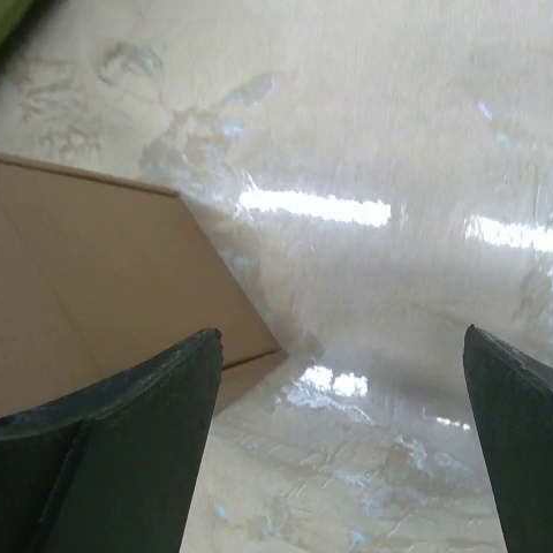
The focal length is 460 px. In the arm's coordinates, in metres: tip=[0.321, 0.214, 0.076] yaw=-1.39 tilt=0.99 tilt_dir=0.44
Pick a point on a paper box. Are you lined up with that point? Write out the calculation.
Paper box: at (82, 277)
Where the gripper would land if lowered vertically: (390, 331)
Offset right in the picture ≈ -0.083 m
Offset up in the picture ≈ 0.020 m
Picture right, in the arm's axes = (cos(yaw), sin(yaw)) = (cos(-1.39), sin(-1.39)) = (0.180, -0.984)
Picture up, in the arm's axes = (-sin(yaw), cos(yaw)) = (0.984, 0.180)
Move = offset right × picture right + offset up × picture up = -0.083 × (0.180, -0.984) + 0.020 × (0.984, 0.180) = (0.005, 0.085) m
Target = tip + move = (0.321, 0.214) + (0.005, 0.085) = (0.326, 0.299) m
Length of the move = √(0.005² + 0.085²) = 0.085 m
Lined up (within 0.02 m)? 0.085 ≥ 0.02, so no
